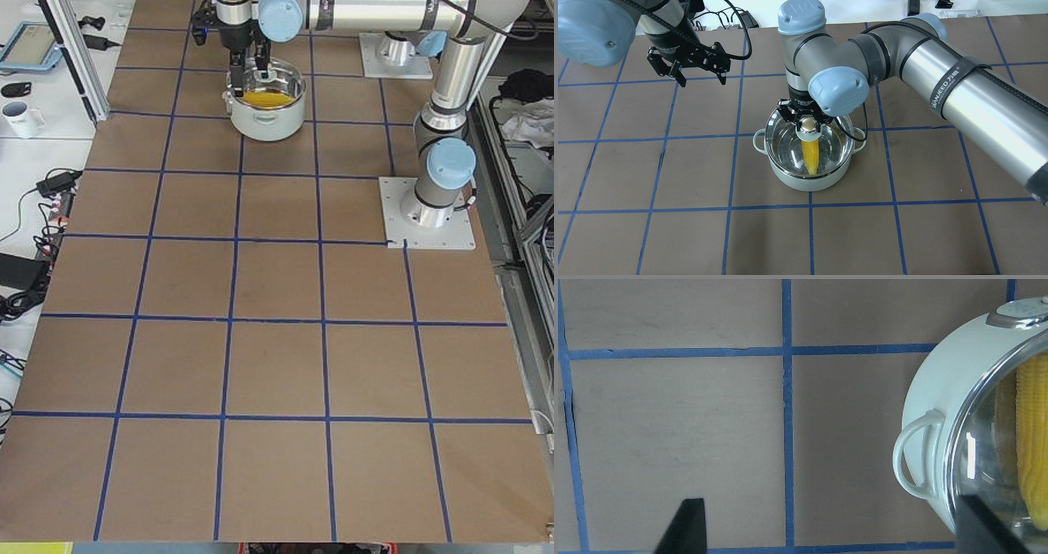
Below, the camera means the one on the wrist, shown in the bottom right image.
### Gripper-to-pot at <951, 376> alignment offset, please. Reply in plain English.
Approximately 12.0 centimetres right and 2.3 centimetres up.

